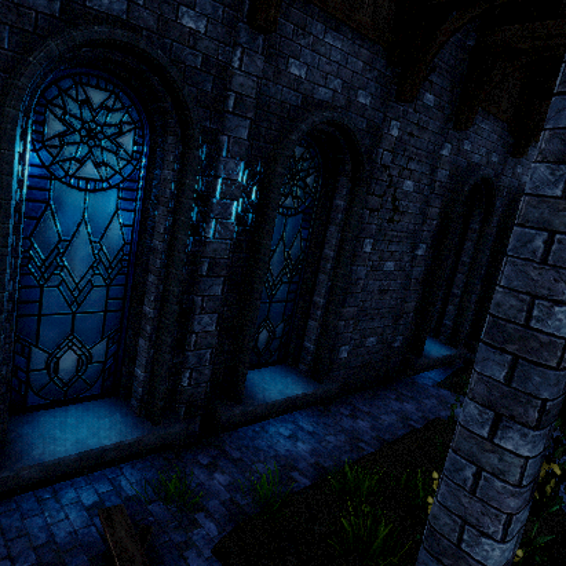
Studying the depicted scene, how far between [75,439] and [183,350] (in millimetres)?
1547

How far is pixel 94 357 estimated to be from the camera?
17.0 ft

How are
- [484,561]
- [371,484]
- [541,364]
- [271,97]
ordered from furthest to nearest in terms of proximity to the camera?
[371,484] > [271,97] > [484,561] > [541,364]

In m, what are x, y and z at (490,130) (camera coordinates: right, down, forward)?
(4.45, -3.30, 9.55)

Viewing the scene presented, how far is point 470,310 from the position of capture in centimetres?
1134

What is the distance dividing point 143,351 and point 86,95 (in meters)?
2.84

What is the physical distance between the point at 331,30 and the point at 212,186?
8.85 ft

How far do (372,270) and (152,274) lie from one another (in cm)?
430

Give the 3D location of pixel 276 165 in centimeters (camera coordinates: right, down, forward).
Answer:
(-9, -148, 550)

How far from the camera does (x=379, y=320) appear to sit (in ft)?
28.2

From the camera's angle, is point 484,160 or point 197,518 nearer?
point 197,518

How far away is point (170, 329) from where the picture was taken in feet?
16.4

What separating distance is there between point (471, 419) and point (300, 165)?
15.0 feet

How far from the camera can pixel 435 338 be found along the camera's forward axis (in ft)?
36.7

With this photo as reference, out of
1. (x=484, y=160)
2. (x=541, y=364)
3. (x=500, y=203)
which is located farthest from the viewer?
(x=500, y=203)

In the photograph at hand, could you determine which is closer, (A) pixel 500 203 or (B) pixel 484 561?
(B) pixel 484 561

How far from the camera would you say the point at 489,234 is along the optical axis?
35.6 feet

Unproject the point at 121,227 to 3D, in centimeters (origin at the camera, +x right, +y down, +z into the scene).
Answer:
(-185, -64, 496)

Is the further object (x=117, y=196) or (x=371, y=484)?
(x=371, y=484)

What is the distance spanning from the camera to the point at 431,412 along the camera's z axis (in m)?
8.62

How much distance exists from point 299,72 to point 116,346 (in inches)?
163

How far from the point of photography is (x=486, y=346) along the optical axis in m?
2.96

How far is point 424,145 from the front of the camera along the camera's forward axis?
7986 millimetres
